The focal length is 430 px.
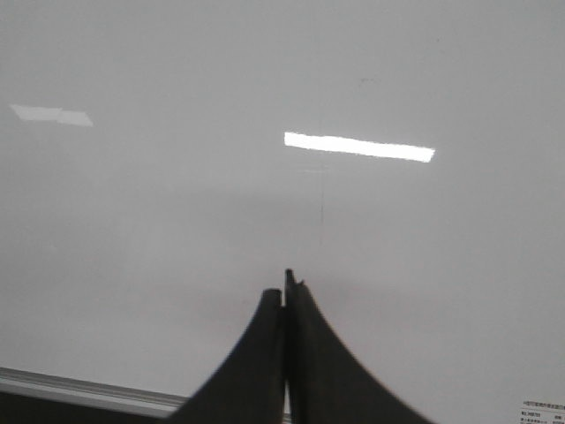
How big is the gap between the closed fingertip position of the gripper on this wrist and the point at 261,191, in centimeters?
19.4

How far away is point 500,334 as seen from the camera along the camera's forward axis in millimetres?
293

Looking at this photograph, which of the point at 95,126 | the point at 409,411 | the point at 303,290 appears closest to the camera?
the point at 409,411

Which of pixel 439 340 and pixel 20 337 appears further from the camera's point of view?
pixel 20 337

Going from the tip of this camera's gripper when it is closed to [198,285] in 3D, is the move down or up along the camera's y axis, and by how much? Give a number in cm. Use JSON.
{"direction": "down", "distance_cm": 2.8}

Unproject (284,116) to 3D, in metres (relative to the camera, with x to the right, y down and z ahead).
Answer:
(0.003, -0.060, 0.304)

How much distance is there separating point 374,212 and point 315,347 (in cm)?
22.4

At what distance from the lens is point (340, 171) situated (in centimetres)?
30.0

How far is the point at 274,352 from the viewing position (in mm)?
82

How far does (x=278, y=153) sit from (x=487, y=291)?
0.17m

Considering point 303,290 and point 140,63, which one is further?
point 140,63

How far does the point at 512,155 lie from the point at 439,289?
10.1 centimetres

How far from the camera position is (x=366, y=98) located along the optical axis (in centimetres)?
29.9

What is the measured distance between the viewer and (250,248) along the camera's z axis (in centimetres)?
30.7

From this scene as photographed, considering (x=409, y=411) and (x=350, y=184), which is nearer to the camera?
(x=409, y=411)

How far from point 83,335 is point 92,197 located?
4.06 inches

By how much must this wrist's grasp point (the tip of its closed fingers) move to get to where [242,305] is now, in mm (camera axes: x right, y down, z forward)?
(-30, 42, 194)

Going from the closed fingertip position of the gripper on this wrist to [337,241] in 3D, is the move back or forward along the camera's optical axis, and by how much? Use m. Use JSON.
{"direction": "forward", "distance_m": 0.184}

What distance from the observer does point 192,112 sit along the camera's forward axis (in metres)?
0.31

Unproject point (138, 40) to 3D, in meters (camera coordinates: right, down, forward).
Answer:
(-0.102, -0.116, 0.314)

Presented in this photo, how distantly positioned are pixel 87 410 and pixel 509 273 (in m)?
0.32

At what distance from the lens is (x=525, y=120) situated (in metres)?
0.29

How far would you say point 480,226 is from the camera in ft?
0.95

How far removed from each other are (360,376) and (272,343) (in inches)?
0.74

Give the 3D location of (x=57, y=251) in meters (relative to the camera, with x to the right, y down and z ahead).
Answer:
(-0.163, 0.036, 0.322)

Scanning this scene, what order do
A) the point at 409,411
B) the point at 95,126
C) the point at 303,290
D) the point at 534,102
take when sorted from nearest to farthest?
1. the point at 409,411
2. the point at 303,290
3. the point at 534,102
4. the point at 95,126

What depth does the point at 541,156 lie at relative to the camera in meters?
0.29
